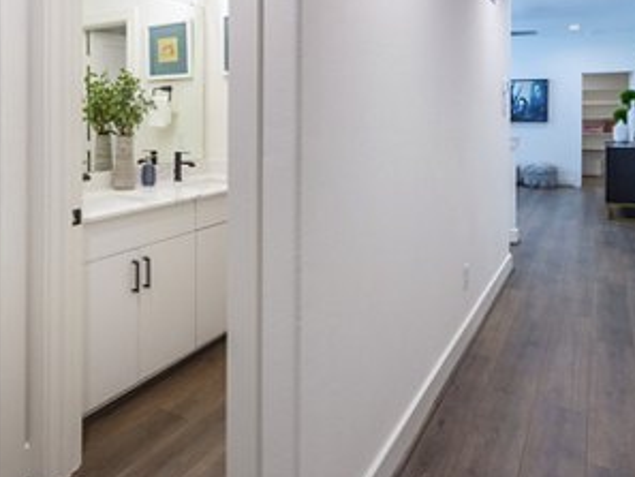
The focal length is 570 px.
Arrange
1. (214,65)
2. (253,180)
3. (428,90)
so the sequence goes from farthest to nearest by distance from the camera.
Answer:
(214,65) > (428,90) > (253,180)

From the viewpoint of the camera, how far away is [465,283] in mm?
3113

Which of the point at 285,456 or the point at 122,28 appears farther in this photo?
the point at 122,28

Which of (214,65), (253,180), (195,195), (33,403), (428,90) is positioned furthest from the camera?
(214,65)

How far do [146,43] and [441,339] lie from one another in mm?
2226

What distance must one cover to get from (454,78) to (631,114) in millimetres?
7196

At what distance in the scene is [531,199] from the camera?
8155 millimetres

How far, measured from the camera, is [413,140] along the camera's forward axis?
212 cm

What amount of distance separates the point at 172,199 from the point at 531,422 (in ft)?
5.74

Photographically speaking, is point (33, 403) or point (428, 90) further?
point (428, 90)

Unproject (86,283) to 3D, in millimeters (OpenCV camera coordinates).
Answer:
(-885, 166, 2111)

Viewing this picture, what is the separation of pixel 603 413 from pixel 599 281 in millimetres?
2043

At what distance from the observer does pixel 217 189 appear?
2906mm

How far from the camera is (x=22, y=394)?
1857mm

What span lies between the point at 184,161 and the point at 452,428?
2.02 meters

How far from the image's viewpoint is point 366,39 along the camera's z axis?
1630 millimetres

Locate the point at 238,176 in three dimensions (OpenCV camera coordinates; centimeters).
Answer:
(-20, -15, 135)

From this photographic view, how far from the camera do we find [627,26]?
820cm

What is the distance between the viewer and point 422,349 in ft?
7.87

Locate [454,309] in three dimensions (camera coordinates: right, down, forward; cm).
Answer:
(65, 33, 291)

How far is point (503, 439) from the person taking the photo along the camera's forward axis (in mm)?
2324

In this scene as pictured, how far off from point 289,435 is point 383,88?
3.46 feet

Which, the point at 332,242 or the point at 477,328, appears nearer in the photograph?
the point at 332,242
